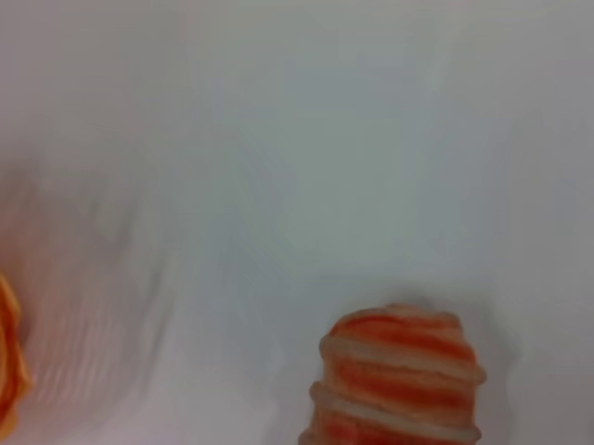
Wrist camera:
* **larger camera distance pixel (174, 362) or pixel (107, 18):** pixel (107, 18)
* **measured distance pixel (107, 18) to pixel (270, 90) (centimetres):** 9.3
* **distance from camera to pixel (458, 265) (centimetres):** 23.8
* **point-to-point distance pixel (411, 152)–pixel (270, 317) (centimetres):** 9.6
